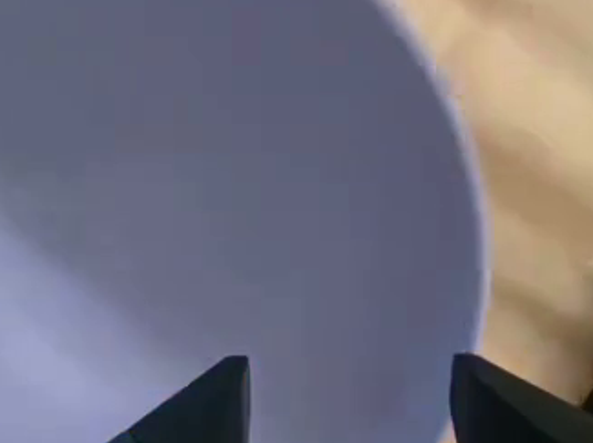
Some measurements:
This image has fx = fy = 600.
What's the camera depth reading for the lavender bowl located at [72, 223]? Round it.
=> Roughly 18 cm
Would the gripper have to move left or right to meet the lavender bowl located at [72, 223]?
=> Left
